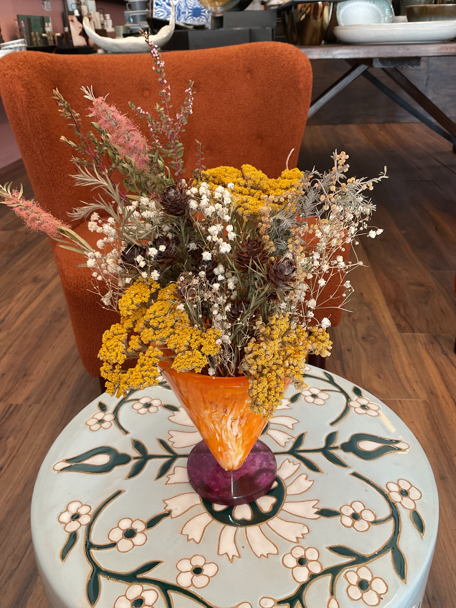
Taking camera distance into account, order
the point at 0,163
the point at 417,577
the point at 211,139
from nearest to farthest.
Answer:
the point at 417,577 → the point at 211,139 → the point at 0,163

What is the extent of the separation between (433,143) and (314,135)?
0.97 m

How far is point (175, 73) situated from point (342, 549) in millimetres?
1300

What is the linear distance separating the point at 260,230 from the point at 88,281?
2.37 ft

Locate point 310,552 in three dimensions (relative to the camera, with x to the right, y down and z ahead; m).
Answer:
(0.09, 0.28, 0.55)

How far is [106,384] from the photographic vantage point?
504mm

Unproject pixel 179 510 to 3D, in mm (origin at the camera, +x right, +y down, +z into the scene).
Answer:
(-60, 259, 606)

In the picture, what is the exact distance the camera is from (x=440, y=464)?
1.14 metres

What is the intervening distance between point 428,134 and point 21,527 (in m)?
4.27

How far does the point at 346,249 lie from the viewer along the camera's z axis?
116 cm

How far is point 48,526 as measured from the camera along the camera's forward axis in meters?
0.58

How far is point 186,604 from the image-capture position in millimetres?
500

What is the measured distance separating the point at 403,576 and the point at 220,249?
0.40 meters

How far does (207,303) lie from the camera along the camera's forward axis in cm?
52

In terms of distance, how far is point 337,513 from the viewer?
0.60 meters

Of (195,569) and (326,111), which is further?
(326,111)

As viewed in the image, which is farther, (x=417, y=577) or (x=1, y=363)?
(x=1, y=363)

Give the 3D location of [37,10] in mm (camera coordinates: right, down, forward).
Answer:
(-1640, -2519, 4164)

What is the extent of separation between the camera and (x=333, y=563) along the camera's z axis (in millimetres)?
535

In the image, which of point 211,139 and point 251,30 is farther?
point 251,30

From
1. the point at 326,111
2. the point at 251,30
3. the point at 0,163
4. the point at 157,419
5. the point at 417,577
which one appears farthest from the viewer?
the point at 326,111

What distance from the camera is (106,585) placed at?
0.52 meters

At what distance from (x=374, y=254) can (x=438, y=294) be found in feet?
1.41
